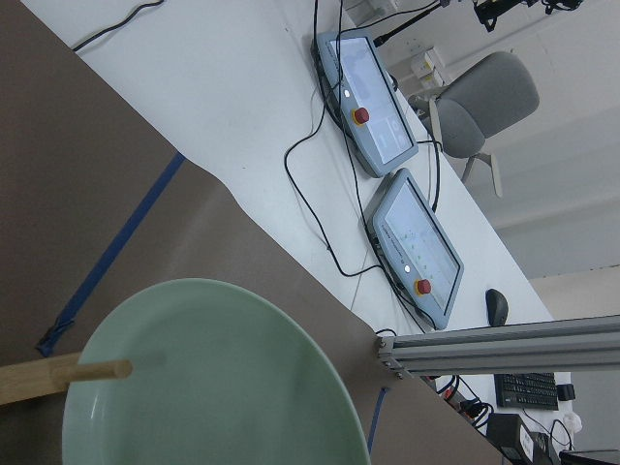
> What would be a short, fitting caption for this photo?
Pale green dish on a robot workbench
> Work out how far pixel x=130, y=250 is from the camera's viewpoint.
approximately 39.3 cm
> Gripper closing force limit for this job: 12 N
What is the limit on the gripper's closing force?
12 N
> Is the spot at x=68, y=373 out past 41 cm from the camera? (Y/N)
N
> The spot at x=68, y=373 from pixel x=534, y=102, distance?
approximately 186.6 cm
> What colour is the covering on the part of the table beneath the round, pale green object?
Brown
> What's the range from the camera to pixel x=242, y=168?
approximately 65.9 cm
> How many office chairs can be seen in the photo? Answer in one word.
One
